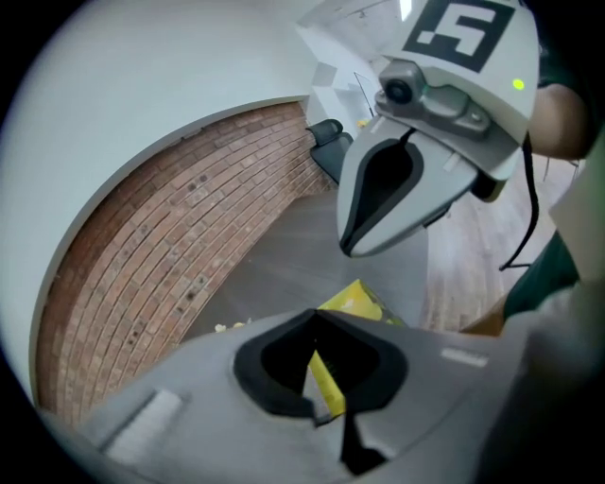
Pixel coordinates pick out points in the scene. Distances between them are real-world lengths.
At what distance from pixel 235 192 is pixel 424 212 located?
83.6cm

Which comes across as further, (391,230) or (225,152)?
(225,152)

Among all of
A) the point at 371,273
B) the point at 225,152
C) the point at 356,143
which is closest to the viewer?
the point at 356,143

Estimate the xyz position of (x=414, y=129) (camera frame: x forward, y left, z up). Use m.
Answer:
(0.068, -0.072, 0.074)

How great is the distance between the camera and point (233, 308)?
1.625 ft

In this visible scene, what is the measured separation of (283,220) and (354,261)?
559 millimetres

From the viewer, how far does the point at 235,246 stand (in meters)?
0.737

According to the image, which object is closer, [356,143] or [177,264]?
[356,143]

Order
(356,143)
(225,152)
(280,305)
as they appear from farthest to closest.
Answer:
(225,152) → (280,305) → (356,143)

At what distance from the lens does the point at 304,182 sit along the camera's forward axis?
1.088m

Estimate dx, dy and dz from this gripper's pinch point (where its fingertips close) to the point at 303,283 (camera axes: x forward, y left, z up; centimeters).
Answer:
(32.1, 1.8, -8.1)

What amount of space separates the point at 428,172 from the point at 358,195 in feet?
0.166

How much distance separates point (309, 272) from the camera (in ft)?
1.481

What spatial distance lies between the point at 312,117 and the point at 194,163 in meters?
1.048

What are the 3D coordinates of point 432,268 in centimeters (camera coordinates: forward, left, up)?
(26.5, -29.0, -6.8)

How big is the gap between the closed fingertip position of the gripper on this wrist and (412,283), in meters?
0.283

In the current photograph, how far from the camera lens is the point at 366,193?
0.348ft

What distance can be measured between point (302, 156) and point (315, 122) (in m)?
0.390

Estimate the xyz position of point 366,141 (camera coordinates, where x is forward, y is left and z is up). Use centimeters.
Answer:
(9.6, -4.7, 7.9)

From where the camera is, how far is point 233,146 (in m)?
0.676

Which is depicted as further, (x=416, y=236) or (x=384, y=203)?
(x=416, y=236)

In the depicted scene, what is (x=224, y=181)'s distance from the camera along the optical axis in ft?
2.192

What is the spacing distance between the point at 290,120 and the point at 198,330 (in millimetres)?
1483

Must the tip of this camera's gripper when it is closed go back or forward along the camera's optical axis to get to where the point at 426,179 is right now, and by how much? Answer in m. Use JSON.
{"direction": "back", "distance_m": 0.044}

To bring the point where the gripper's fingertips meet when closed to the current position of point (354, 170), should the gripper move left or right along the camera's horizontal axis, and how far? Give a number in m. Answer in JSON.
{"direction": "right", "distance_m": 0.031}

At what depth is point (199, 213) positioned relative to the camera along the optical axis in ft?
1.954

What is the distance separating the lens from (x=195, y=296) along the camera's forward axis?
1.908ft
